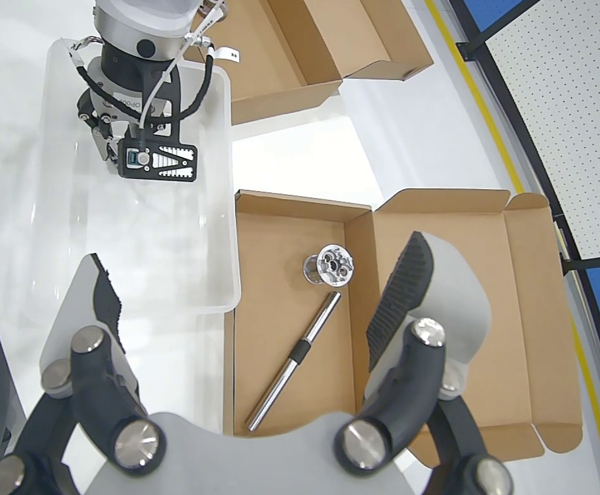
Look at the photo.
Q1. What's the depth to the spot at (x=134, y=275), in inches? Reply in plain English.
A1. In this image, the depth of the spot at (x=134, y=275) is roughly 14.0 in.

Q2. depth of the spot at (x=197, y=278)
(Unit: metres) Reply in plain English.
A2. In this image, the depth of the spot at (x=197, y=278) is roughly 0.393 m.

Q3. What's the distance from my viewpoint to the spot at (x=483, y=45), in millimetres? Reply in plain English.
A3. The range from the camera to the spot at (x=483, y=45) is 1793 mm.

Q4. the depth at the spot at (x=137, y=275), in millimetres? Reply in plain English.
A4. In this image, the depth of the spot at (x=137, y=275) is roughly 358 mm.

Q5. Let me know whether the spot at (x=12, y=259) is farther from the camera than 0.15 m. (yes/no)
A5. yes

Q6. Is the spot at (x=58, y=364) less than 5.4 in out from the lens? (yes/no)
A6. yes

